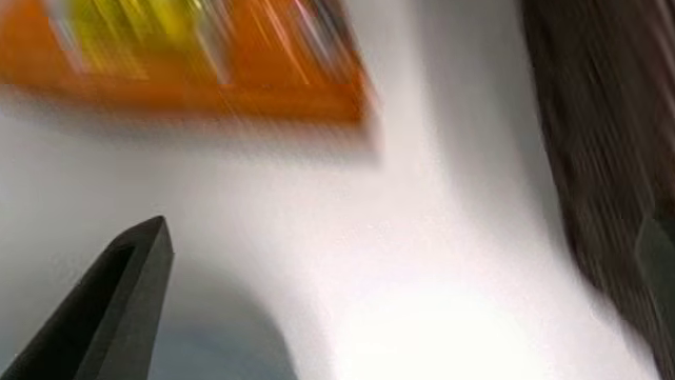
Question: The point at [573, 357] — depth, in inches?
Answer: About 9.5in.

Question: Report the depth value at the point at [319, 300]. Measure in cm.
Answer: It's about 23.2cm away.

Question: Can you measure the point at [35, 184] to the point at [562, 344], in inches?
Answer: Around 7.5in.

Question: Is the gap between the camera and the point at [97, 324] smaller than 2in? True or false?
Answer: false

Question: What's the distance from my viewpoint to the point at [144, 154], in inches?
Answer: Somewhere near 8.9in.

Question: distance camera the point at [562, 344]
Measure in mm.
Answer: It's roughly 241mm from the lens.

